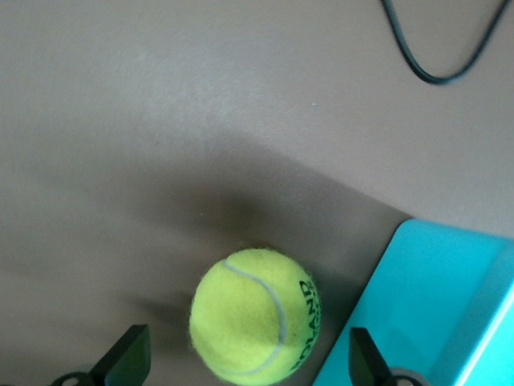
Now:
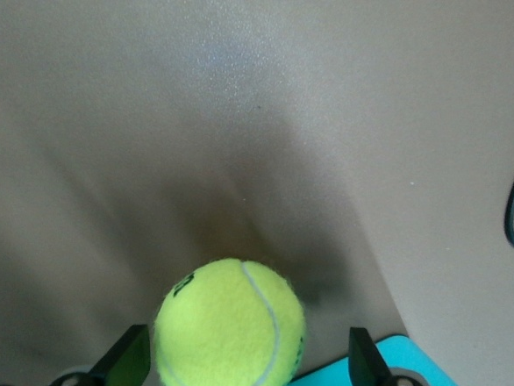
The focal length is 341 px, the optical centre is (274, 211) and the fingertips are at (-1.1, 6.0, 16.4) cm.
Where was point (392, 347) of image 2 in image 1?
[403, 235]
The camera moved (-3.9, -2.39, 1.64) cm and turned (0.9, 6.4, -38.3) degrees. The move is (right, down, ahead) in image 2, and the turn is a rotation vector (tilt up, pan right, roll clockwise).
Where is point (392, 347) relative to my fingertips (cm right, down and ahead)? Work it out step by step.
Same point in image 1: (403, 235)
Lens distortion: small
Corrected for the turn = (403, 235) rotated by (-0.9, -6.4, 38.3) degrees = (321, 300)
Disparity in x = 321 - 392 = -71 px
Pixels from centre = 321 - 274 = 47 px
Depth = (focal length · move right - pixels from centre · move ahead) / disparity = (341 · (-3.9) - 47 · 1.64) / (-71) = (-1329.9 - 77.08) / (-71) = -1406.98 / (-71) = 19.8 cm
Right of the camera = (x - centre x) · depth / focal length = (392 - 274) · 19.8 / 341 = 6.9 cm
Down from the camera = (y - centre y) · depth / focal length = (347 - 211) · 19.8 / 341 = 7.9 cm
From the fingertips = (right, down, depth) - fingertips = (6.9, 7.9, 19.8) - (-1.1, 6.0, 16.4) = (8.0, 1.9, 3.4) cm
Is that point where the fingertips would close? no
